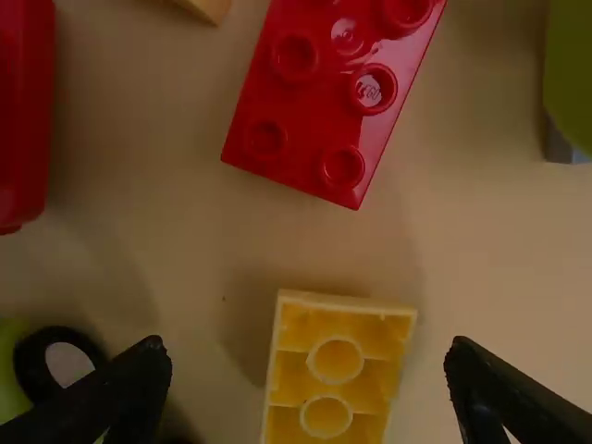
How far away from the viewer does the point at (173,29) sit (m)? Number only. 0.087
Can you tell if the red block at (333,87) is more than 0.038 m away from the camera? yes
In the actual world, the point at (178,407) is how far from the yellow block at (333,371) (m)? Number only. 0.059
Based on this photo, what's the distance between the red block at (333,87) and the black wheel at (67,362) (m)? Number only. 0.094
How far does the camera sit from the yellow block at (333,371) (m)? Number only. 0.089
Find the distance between the point at (544,180) and the point at (59,317). (Unit: m) Number only. 0.145
What's the depth of the black wheel at (67,362) in this frame (m)? Number only. 0.092
What is the depth value of the point at (59,317) (m)? Number only. 0.105
